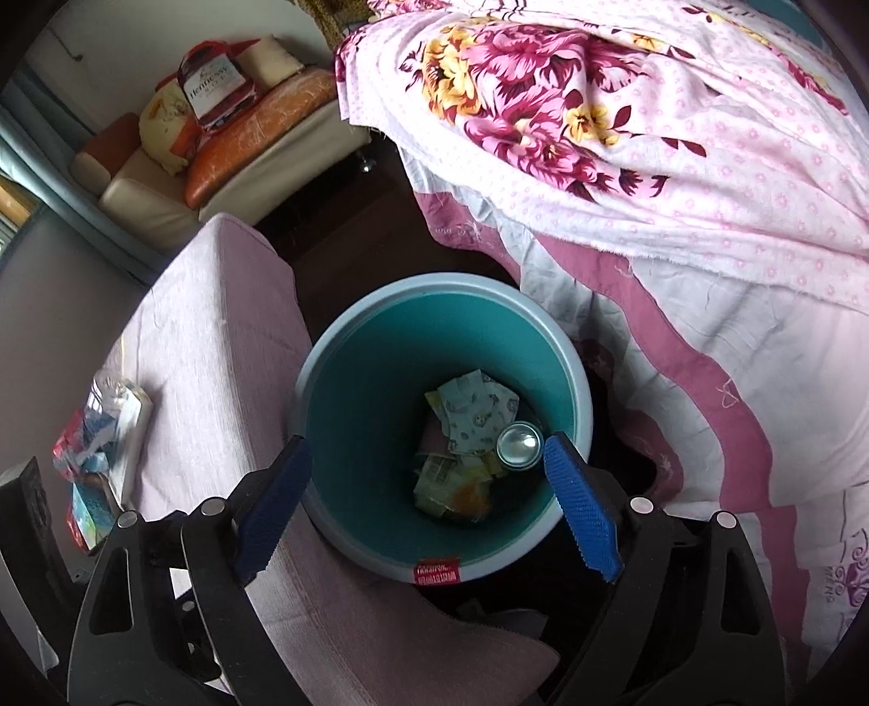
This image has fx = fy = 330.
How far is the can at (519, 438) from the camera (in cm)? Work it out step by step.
Physical size: about 5.5 cm
Edge pixels: (516, 471), (522, 420)
Apparent size = sqrt((522 - 516)^2 + (471 - 420)^2) = 51 px
Depth = focal length * physical size / apparent size = 330 * 5.5 / 51 = 35.6 cm
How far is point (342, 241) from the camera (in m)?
1.03
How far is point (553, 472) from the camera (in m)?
0.10
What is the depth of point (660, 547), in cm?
5.1
